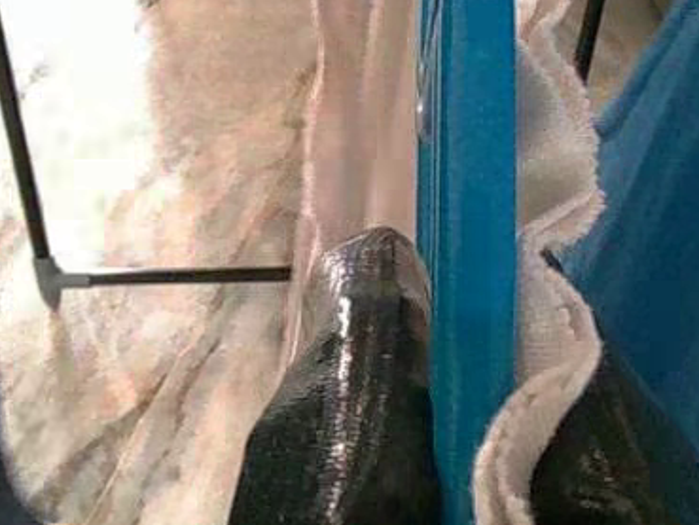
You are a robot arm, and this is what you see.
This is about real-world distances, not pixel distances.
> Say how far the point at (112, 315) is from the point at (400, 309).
Around 834 millimeters, point to point.
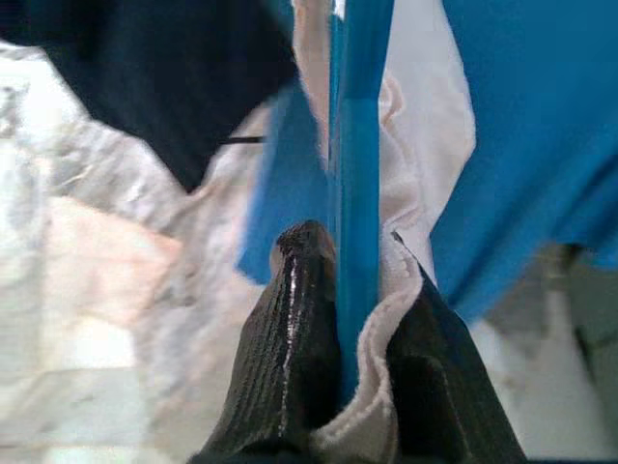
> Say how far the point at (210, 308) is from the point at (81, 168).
Around 477 millimeters, point to point.
